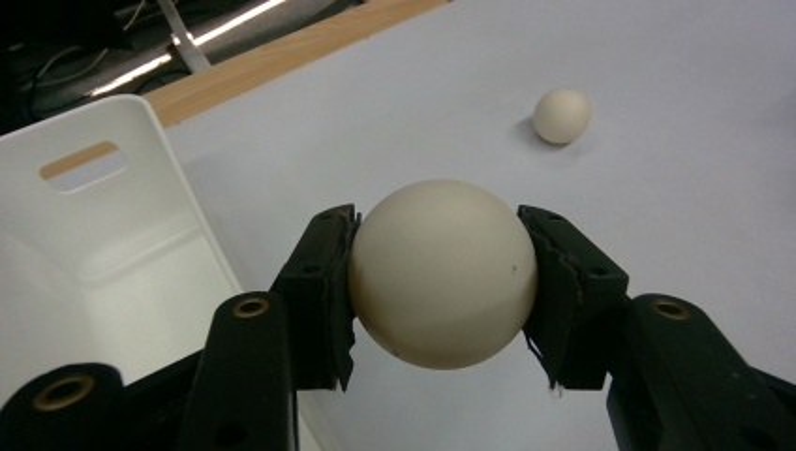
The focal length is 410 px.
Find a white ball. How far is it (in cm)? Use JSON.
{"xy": [562, 115], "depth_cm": 29.0}
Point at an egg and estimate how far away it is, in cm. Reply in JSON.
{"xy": [443, 277], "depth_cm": 7.9}
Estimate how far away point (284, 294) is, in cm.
7.5
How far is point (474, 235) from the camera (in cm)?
8.2
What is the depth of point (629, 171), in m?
0.295
